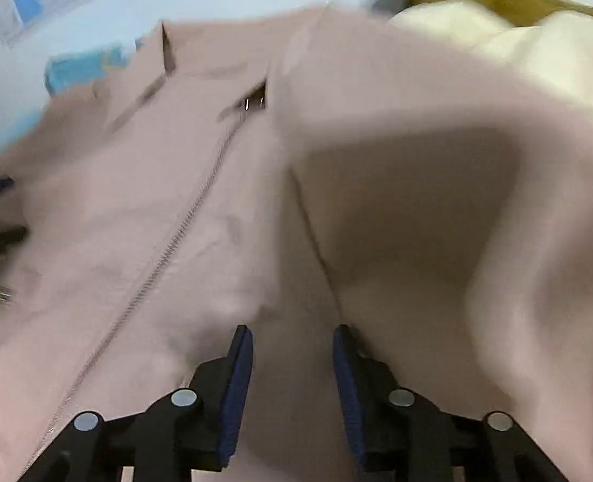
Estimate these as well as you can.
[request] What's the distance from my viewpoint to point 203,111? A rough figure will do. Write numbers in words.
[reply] nine inches
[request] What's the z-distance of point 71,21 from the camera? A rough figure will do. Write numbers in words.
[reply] fourteen inches
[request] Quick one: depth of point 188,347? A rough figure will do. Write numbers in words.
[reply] five inches
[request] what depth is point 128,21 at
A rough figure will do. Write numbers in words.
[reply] thirteen inches
